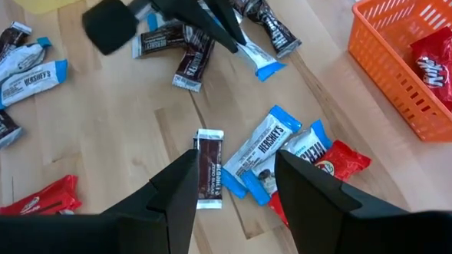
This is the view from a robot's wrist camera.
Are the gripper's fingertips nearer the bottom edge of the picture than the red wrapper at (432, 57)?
Yes.
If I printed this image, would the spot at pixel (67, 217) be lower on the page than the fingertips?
Yes.
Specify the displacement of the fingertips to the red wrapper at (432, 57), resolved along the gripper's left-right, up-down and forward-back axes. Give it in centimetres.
19.6 centimetres to the right, 3.0 centimetres up and 15.0 centimetres forward in the hand's frame.
